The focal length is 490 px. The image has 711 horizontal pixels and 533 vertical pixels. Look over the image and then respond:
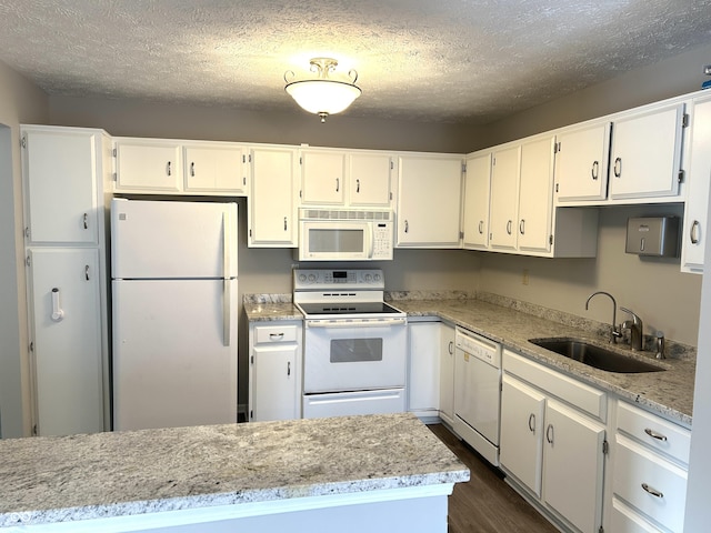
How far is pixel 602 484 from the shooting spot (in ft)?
7.14

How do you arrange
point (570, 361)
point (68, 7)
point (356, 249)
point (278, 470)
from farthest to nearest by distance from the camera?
point (356, 249), point (570, 361), point (68, 7), point (278, 470)

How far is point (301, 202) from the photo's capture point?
3746 millimetres

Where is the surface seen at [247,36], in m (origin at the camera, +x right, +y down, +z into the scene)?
(-0.52, -1.11, 2.36)

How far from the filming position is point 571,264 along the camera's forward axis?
329 centimetres

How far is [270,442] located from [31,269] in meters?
2.60

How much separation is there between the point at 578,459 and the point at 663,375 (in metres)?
0.55

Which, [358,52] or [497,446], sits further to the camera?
[497,446]

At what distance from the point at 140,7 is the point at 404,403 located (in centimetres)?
302

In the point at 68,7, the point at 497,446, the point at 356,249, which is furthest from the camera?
the point at 356,249

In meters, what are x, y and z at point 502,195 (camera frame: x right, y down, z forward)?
(1.05, -0.50, 3.49)

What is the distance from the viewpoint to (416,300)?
4340 mm

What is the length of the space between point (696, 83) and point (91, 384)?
12.9ft

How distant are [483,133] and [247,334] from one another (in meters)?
2.70

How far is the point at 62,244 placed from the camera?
315cm

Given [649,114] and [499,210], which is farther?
[499,210]

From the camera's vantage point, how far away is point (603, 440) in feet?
7.13

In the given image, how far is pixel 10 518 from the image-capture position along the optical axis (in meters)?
0.97

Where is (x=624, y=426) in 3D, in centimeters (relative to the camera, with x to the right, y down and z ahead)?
(113, 68, 206)

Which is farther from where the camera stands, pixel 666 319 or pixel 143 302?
pixel 143 302

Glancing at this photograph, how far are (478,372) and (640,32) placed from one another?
6.87 feet

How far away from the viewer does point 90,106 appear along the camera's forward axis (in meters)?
3.65

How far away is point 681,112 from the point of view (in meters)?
2.14
